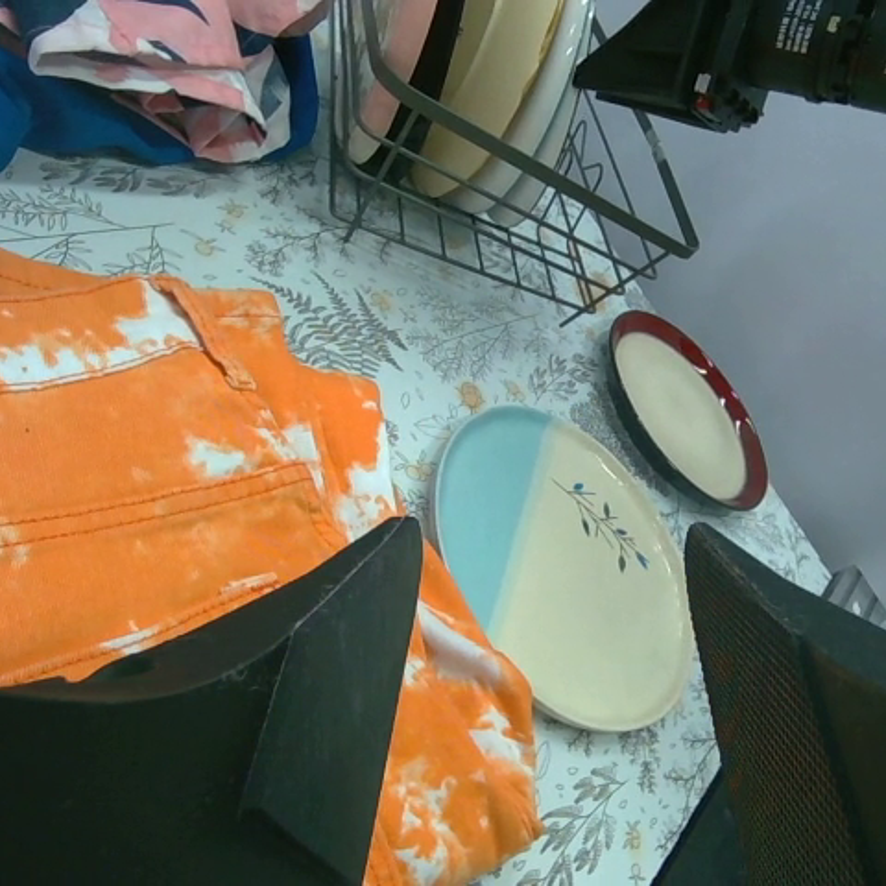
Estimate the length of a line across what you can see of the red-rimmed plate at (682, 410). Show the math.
Real size ≈ 19.7 cm
Opposite edges: (616, 321), (750, 509)
Size in pixels = √((750 − 616)² + (509 − 321)²) = 231 px
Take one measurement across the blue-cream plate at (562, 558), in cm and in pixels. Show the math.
Real size ≈ 20.6 cm
Opposite edges: (477, 415), (658, 718)
Size in pixels = √((658 − 477)² + (718 − 415)²) = 353 px
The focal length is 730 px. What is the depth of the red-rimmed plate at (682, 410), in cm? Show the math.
Depth = focal length × real size ÷ size in pixels = 730 × 19.7 ÷ 231 = 62.3 cm
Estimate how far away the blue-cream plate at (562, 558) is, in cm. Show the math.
Depth = focal length × real size ÷ size in pixels = 730 × 20.6 ÷ 353 = 42.6 cm
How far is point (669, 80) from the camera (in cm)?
39.0
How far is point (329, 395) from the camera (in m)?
0.347
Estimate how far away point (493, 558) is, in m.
0.396
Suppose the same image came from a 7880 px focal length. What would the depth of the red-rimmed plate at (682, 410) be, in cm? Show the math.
Depth = focal length × real size ÷ size in pixels = 7880 × 19.7 ÷ 231 = 672.0 cm
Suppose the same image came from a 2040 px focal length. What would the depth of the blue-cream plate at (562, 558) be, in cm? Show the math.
Depth = focal length × real size ÷ size in pixels = 2040 × 20.6 ÷ 353 = 119.0 cm
